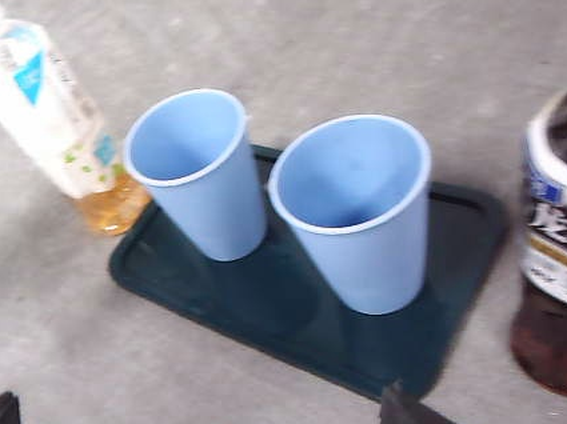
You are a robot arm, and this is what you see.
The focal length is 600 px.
To reach the cup at pixel [347, 183], the hand has to go right.
To reach the tray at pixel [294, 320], the hand has to go right.
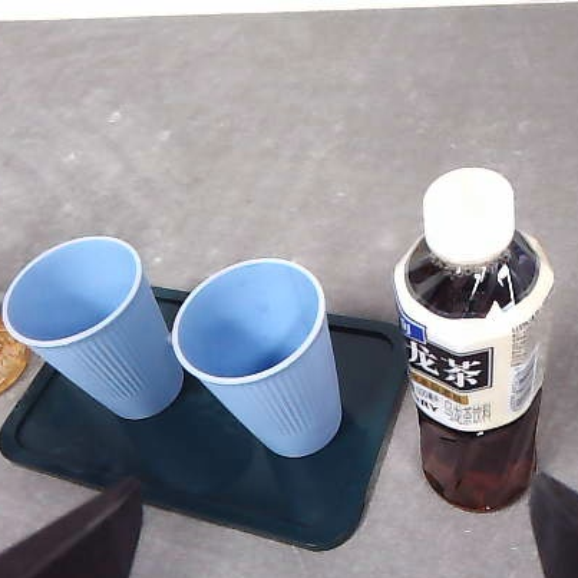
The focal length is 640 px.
To reach the tray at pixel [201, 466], the hand has to go left.
To reach the cup at pixel [81, 304], the hand has to go left.
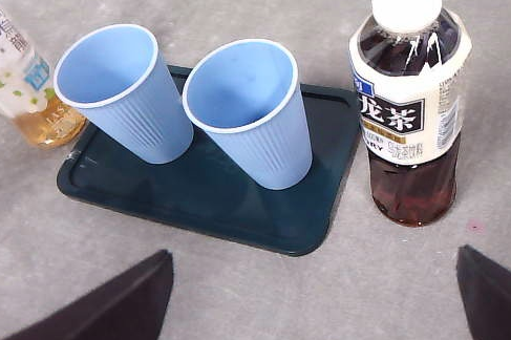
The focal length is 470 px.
To reach the cup at pixel [113, 77], the hand has to go left.
To reach the dark tea bottle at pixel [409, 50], the hand has to go right.
